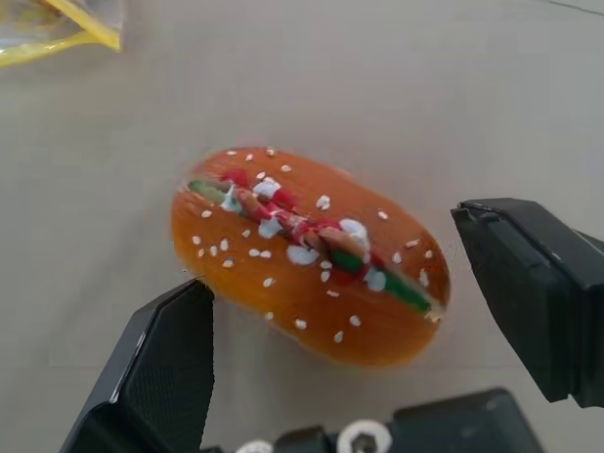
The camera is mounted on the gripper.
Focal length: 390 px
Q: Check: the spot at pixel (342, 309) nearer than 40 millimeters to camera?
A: No
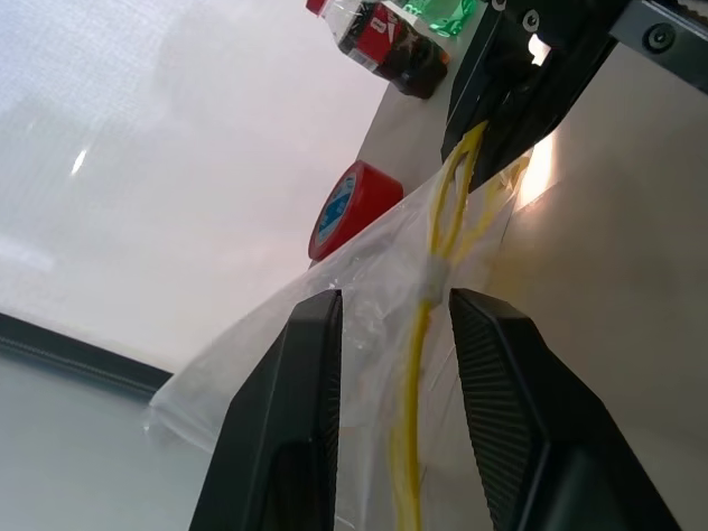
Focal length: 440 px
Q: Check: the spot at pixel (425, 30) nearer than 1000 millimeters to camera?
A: Yes
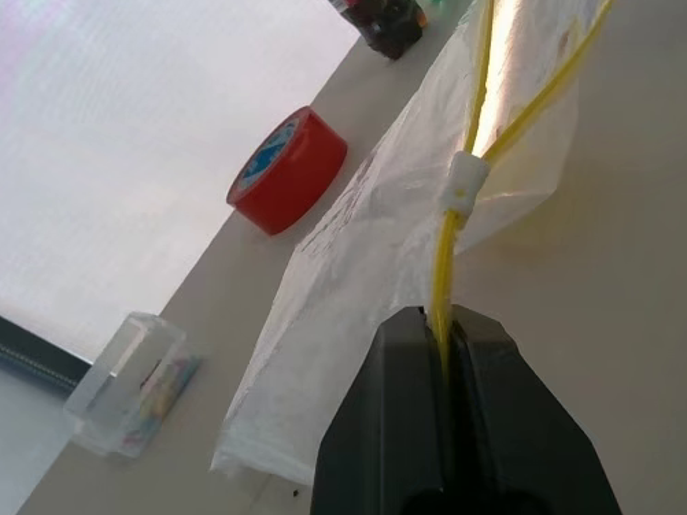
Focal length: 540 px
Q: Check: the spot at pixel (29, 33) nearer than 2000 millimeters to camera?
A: Yes
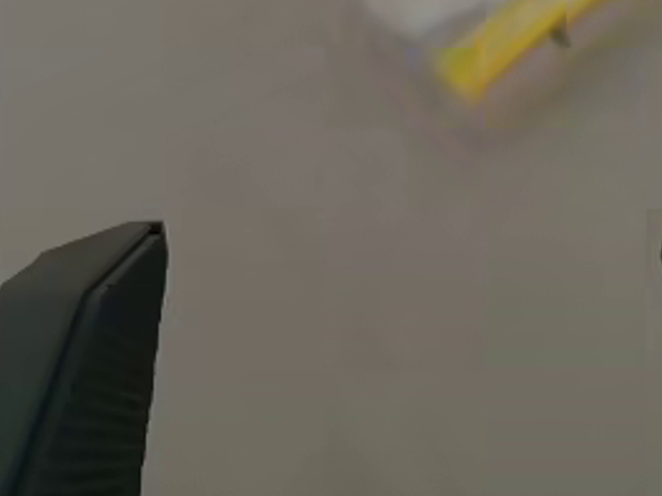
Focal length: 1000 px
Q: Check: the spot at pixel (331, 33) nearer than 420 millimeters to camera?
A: Yes
